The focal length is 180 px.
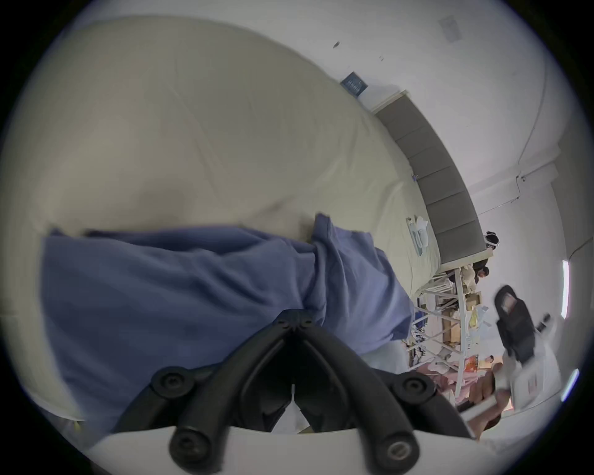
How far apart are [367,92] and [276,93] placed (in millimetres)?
1112

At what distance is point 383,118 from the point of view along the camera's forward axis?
37.10 inches

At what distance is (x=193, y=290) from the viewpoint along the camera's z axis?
4.23 inches

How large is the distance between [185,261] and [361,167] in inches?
15.95

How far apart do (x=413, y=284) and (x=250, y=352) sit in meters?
0.520

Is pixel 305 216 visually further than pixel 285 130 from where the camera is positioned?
No

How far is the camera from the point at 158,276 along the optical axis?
3.65 inches

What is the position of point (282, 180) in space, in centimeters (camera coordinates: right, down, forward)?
(-1.7, -6.8, 19.9)

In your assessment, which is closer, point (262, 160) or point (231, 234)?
point (231, 234)

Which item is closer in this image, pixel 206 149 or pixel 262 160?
pixel 206 149

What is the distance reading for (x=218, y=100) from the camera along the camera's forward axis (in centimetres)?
16.4

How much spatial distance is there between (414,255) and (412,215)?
21.3 centimetres

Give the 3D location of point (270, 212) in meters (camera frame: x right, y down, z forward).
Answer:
(-0.027, -0.026, 0.175)

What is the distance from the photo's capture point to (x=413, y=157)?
82.2 cm

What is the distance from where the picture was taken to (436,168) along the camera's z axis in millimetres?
727

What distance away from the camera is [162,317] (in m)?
0.089

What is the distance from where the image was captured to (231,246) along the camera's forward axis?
13.2 cm

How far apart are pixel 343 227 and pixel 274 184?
12.0cm

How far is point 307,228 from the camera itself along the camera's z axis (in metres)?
0.203

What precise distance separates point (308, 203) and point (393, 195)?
0.415 m

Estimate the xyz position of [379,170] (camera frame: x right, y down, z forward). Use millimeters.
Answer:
(248, -206, 471)
